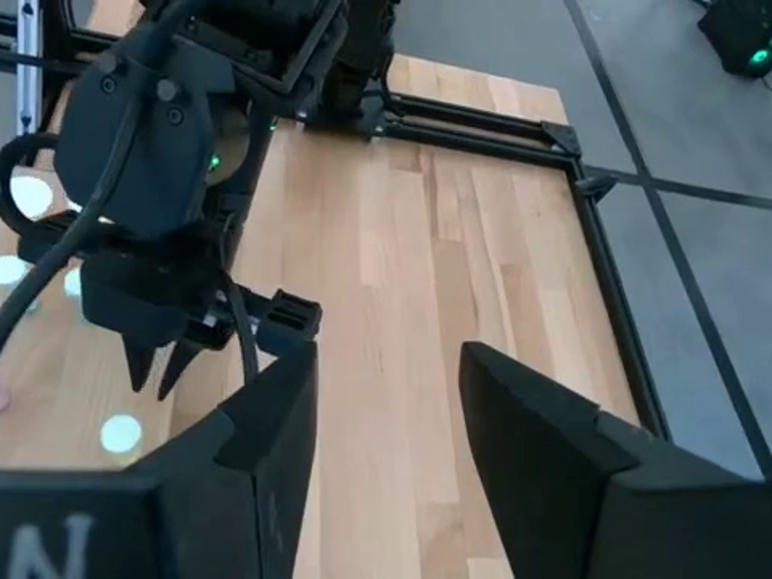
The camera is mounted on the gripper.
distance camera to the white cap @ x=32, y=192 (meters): 0.44
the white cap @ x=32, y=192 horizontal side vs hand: left
